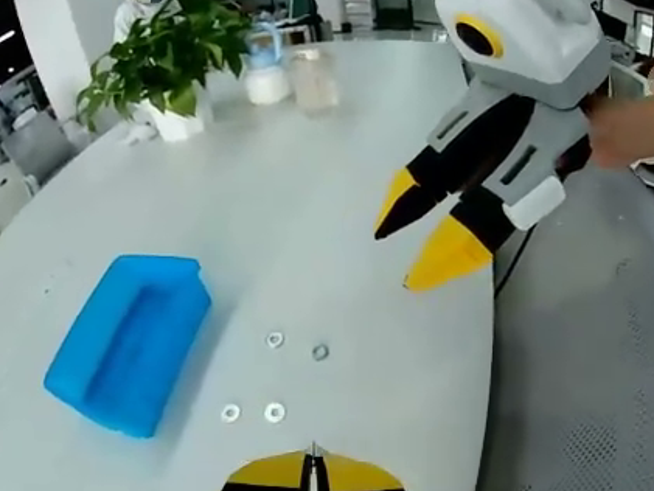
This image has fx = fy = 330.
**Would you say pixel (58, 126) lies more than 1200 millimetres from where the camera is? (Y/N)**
Y.

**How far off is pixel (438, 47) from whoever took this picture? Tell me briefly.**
Along the camera's viewing axis, pixel (438, 47) is 1152 millimetres out.

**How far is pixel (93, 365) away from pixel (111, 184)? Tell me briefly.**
Between pixel (93, 365) and pixel (111, 184), the distance is 471 millimetres.

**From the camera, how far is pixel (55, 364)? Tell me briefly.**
Pixel (55, 364) lies at roughly 218 millimetres from the camera.

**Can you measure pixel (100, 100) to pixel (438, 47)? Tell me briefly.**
In the real scene, pixel (100, 100) and pixel (438, 47) are separated by 1244 millimetres, point to point.

